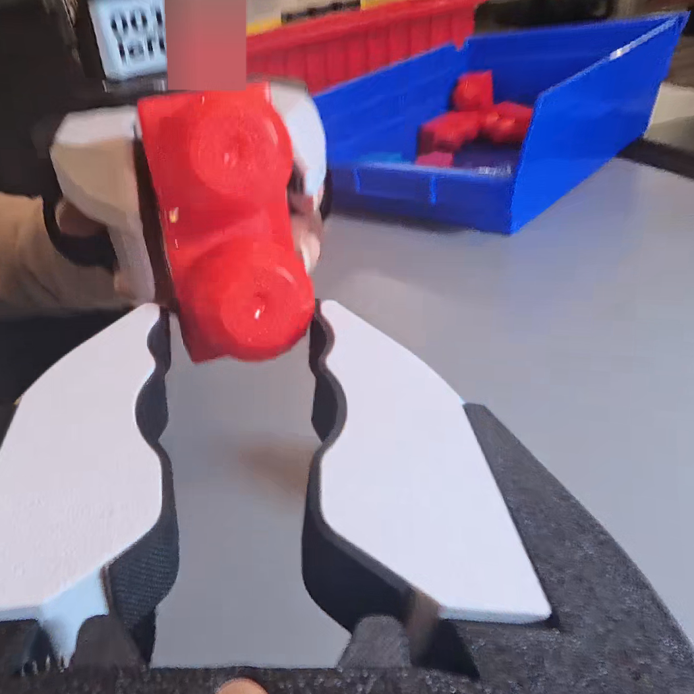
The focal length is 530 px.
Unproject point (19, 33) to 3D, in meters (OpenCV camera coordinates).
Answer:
(-0.725, -0.699, 1.051)

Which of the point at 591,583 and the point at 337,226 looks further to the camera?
the point at 337,226

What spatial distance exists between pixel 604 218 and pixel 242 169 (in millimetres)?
401

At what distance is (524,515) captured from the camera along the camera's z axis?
0.263 ft

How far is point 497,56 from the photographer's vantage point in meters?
0.640

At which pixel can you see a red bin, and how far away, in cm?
(362, 31), 79.4 cm

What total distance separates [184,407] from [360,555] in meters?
0.248

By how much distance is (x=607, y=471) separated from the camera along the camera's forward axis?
247 millimetres

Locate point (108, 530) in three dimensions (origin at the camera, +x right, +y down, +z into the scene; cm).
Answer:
(-3.2, 2.5, 6.6)

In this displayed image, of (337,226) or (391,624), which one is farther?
(337,226)

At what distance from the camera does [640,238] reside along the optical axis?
41.7 cm

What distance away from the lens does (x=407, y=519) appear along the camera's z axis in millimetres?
76

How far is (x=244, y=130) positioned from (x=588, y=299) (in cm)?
29.8

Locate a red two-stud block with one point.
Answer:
(225,217)

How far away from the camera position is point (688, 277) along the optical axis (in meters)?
0.368

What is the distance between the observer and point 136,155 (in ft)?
0.396

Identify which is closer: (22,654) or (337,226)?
(22,654)

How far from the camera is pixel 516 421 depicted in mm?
275

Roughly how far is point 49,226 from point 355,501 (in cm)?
15.1
